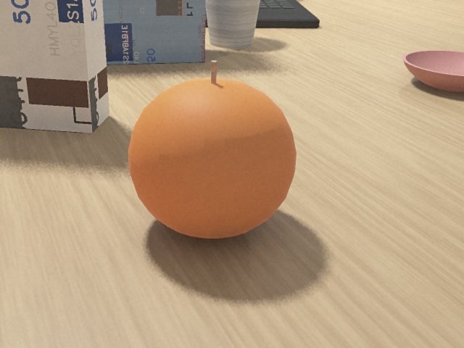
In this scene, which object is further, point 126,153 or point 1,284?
point 126,153

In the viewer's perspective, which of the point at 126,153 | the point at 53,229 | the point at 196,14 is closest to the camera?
the point at 53,229

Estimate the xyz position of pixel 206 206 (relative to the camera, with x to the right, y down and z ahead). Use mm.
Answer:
(-11, 14, 253)

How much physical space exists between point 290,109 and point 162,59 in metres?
0.175

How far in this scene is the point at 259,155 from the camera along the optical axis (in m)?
0.253

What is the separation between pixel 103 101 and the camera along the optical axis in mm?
429

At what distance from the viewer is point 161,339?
0.223 meters

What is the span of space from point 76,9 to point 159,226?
0.164 metres

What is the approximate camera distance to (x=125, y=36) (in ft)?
1.872

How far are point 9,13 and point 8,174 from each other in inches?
4.31

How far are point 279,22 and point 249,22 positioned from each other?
0.124 metres

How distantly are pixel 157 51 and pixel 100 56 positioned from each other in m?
0.173

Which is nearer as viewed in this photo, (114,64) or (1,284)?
(1,284)

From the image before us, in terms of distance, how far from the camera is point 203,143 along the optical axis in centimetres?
24.7

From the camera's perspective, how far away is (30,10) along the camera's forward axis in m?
0.380

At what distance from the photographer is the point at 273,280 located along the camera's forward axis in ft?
0.850

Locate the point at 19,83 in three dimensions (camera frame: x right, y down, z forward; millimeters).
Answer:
(-144, -61, 402)

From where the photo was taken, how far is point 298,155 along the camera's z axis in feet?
1.271

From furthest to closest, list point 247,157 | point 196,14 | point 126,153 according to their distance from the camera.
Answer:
point 196,14 → point 126,153 → point 247,157

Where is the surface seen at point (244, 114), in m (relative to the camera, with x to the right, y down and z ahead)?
(0.005, -0.026, 0.255)

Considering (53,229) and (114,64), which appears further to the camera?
(114,64)

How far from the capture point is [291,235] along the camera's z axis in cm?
29.5

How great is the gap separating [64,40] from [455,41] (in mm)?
515
